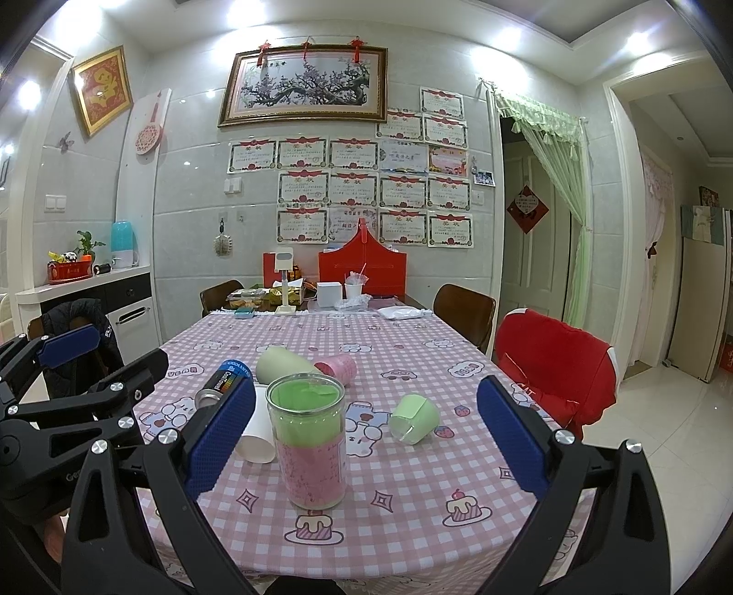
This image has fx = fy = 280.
Question: How far does the camera sit from the small light green cup @ x=415, y=419?
Answer: 32.9 cm.

Question: Pick the nearer of the red-covered chair @ x=555, y=371 and the spot at x=486, y=164.
Answer: The red-covered chair @ x=555, y=371.

Question: Judging from the image, how far is the small light green cup @ x=415, y=419 from the spot at x=310, y=430?
Answer: 16.8 cm.

Question: Guess how far the spot at x=517, y=417 is from the lens.
Answer: 8.2 cm.

Question: Next, the distance between the red-covered chair @ x=555, y=371 and the spot at x=466, y=493.
Answer: 51.1 cm.

